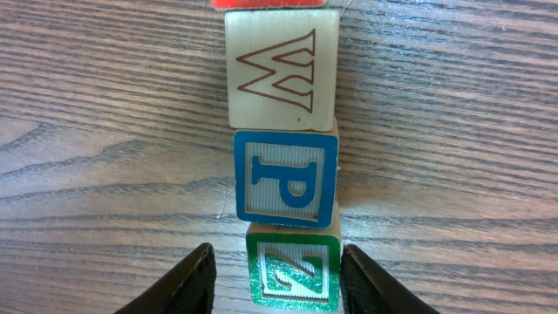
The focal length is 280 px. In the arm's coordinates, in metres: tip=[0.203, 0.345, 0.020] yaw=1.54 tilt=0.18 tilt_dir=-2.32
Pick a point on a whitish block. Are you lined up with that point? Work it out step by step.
Whitish block: at (282, 42)
Spot straight below the gripper: (275, 259)
Gap right in the image: about 0.002 m
Gap up in the image: about 0.067 m
Image right, in the arm's axes = (cos(yaw), sin(yaw)) = (cos(1.54), sin(1.54)) = (0.031, 1.000)
Image up, in the arm's axes = (-sin(yaw), cos(yaw)) = (-1.000, 0.031)
Move = gap right * image right + gap up * image up = 0.002 * (0.031, 1.000) + 0.067 * (-1.000, 0.031) = (-0.067, 0.004) m
Goal = tip + move = (0.203, 0.345) + (-0.067, 0.004) = (0.136, 0.349) m
Distance to move = sqrt((-0.067)^2 + 0.004^2) = 0.067 m
Lined up (within 0.02 m)? 0.067 >= 0.02, so no
